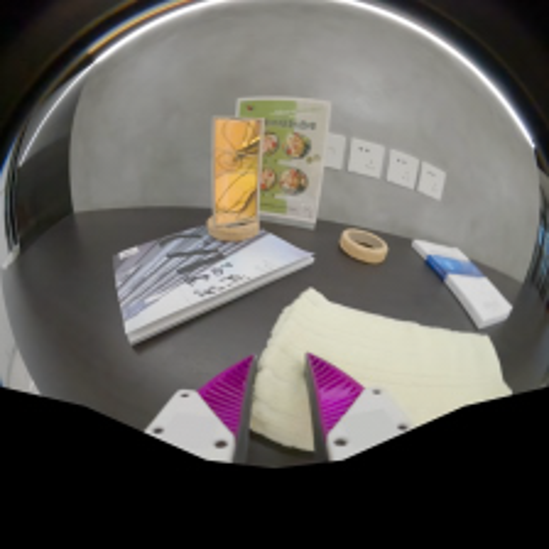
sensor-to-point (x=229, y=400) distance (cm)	10
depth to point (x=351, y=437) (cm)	6
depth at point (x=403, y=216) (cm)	50
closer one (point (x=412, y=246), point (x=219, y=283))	point (x=219, y=283)
